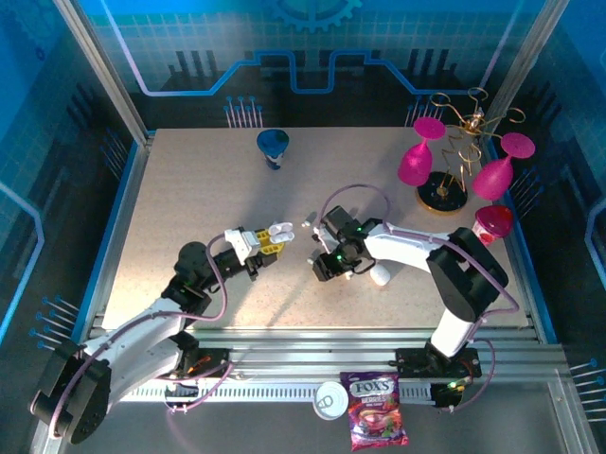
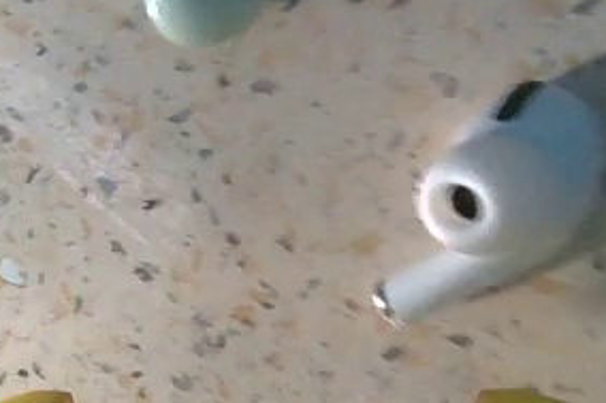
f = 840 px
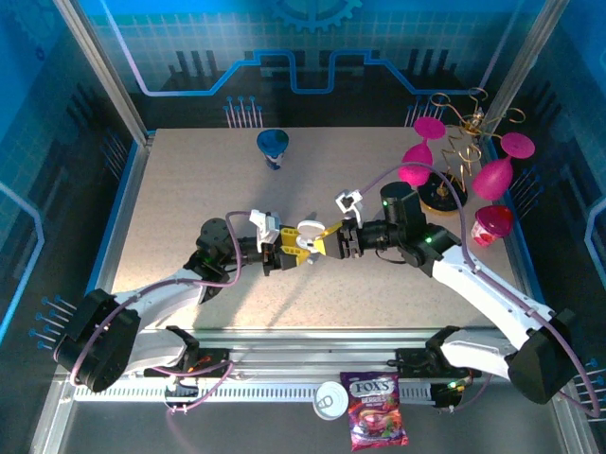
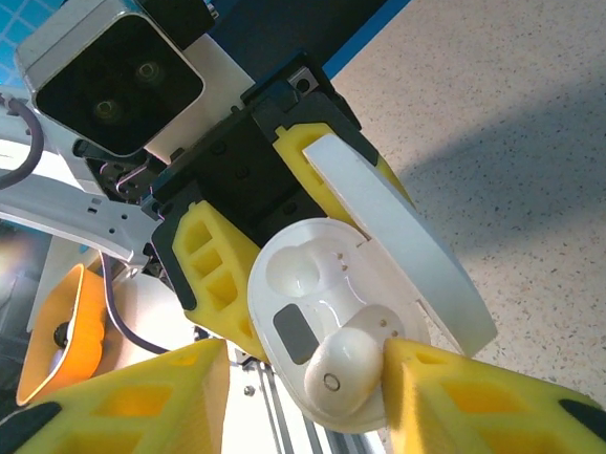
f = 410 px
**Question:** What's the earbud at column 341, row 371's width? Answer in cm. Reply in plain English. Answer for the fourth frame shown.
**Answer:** Close to 2.0 centimeters.

